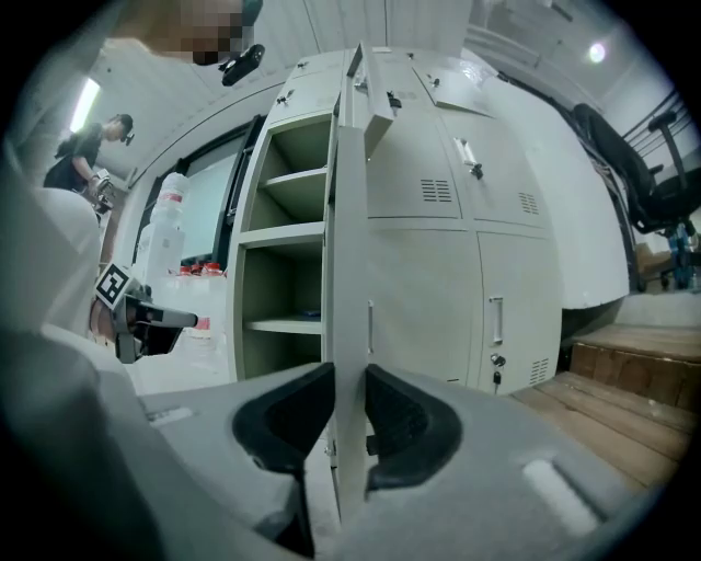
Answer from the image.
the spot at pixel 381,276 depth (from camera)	324 millimeters
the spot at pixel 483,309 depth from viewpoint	285 millimeters
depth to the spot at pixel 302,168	689 millimeters
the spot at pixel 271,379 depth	74 millimeters
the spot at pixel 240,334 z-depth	380 millimeters
